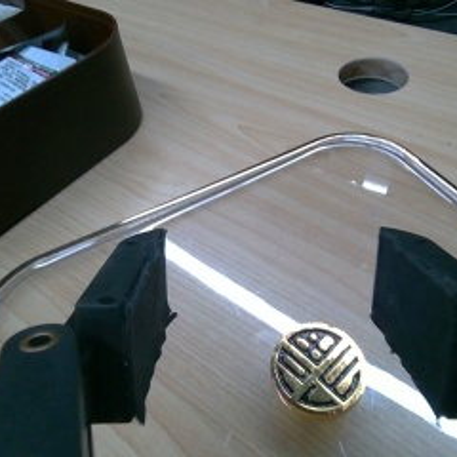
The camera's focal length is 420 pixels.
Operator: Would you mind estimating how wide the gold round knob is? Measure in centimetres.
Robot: Measured across, the gold round knob comes to 3.1 centimeters.
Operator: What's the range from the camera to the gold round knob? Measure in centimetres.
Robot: From the look of it, the gold round knob is 14.3 centimeters from the camera.
